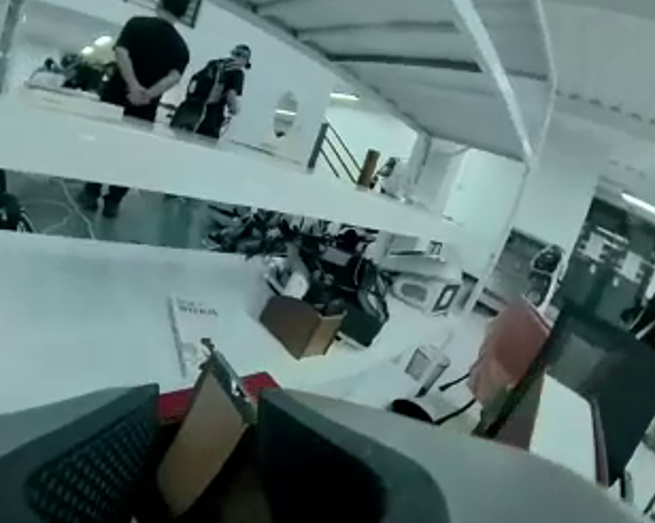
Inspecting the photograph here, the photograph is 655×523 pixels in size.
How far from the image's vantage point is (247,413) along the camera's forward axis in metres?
0.144

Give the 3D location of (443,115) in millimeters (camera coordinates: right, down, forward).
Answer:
(520, -596, 1346)

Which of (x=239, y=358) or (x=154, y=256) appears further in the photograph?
(x=154, y=256)

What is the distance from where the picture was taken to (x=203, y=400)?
0.161m

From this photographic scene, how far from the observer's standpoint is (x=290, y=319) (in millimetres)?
730

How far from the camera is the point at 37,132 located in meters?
0.154

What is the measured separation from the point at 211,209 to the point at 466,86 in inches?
105.74

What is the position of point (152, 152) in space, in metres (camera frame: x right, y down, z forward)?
(-0.143, -0.093, 0.232)

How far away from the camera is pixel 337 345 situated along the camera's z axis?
0.854 m

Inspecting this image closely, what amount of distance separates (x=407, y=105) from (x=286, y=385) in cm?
126.5

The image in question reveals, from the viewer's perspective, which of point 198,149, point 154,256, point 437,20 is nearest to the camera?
point 198,149

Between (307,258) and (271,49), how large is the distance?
4021mm

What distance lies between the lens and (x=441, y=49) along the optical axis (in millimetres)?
781

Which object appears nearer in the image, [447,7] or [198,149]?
[198,149]

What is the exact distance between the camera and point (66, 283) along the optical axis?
51.4 centimetres

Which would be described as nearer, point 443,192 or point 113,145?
point 113,145

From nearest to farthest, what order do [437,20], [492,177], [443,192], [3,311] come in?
[3,311] < [437,20] < [443,192] < [492,177]

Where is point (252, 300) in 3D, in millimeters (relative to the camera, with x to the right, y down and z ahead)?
(-199, 109, 861)

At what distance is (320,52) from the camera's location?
1028mm

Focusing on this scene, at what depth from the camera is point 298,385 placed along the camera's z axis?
655 mm

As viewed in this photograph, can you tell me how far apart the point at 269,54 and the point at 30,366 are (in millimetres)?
4620

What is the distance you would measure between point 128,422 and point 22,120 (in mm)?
221

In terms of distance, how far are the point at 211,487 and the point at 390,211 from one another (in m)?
0.506
